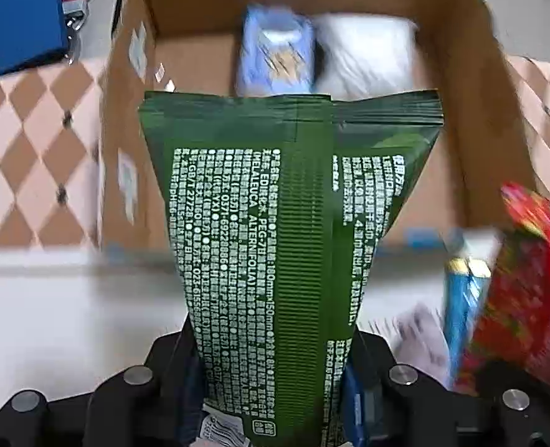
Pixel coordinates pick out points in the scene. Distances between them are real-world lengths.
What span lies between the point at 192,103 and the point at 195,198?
0.02 m

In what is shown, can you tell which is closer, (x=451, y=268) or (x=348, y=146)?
(x=348, y=146)

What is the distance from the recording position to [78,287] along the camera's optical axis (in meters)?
0.33

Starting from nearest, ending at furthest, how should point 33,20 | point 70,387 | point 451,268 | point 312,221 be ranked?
point 312,221
point 70,387
point 451,268
point 33,20

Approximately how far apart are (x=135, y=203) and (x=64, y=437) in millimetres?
262

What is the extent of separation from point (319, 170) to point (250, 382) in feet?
0.18

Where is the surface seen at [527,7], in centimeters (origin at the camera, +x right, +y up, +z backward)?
(131.0, 108.2, -140.9)

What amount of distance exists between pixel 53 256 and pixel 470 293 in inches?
16.64

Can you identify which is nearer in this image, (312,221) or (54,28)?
(312,221)

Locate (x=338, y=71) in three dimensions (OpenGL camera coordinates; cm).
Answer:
(5.9, 13.9, -33.0)

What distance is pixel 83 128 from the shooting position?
14.05 inches

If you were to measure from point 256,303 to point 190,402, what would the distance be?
0.092 feet

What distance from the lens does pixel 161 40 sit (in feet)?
1.20

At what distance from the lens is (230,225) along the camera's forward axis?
0.08 meters

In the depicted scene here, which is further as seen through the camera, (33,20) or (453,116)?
(33,20)

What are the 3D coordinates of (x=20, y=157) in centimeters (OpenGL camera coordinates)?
(-27.7, 6.9, -34.6)

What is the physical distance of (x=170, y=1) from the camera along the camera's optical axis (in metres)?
0.32

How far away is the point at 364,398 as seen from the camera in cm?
7.7

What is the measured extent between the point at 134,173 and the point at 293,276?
262mm

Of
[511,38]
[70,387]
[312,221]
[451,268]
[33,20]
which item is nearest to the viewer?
[312,221]

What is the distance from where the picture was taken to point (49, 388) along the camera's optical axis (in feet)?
1.03

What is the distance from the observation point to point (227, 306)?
8.6 centimetres

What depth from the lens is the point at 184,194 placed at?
8.2cm
